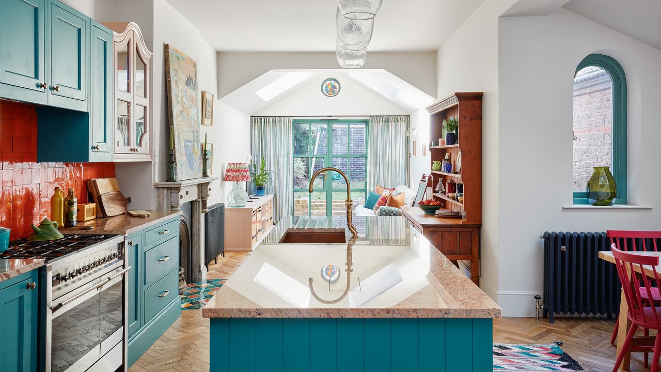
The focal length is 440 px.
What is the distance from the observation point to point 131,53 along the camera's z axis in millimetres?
3408

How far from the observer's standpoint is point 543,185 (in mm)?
3861

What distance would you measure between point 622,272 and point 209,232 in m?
4.29

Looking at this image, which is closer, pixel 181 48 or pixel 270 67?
pixel 181 48

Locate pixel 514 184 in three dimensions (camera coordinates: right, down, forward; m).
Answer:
(1.59, -0.02, 3.86)

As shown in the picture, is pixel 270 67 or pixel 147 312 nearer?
pixel 147 312

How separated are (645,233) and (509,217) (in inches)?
38.7

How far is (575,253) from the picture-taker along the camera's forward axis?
3715 mm

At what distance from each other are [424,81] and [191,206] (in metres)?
3.60

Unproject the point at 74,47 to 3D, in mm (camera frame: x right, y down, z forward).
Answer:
(-1528, -823, 2652)

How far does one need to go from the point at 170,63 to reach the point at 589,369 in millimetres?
4147

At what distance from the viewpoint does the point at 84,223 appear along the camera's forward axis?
3094 mm

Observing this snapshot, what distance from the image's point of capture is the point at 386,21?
479 centimetres

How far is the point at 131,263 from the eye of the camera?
2.98 meters

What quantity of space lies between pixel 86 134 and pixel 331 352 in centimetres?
226

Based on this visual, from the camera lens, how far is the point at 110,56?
3094 millimetres

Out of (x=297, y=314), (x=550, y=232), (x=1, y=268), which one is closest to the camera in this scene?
(x=297, y=314)

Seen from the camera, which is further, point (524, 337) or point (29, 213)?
point (524, 337)

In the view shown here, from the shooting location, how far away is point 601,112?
13.3ft

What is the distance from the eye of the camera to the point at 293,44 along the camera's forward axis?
226 inches

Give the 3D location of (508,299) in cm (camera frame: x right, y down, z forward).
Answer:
(157, 100, 391)

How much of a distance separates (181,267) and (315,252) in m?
3.05

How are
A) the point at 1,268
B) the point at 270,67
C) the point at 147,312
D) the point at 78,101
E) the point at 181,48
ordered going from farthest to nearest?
the point at 270,67, the point at 181,48, the point at 147,312, the point at 78,101, the point at 1,268
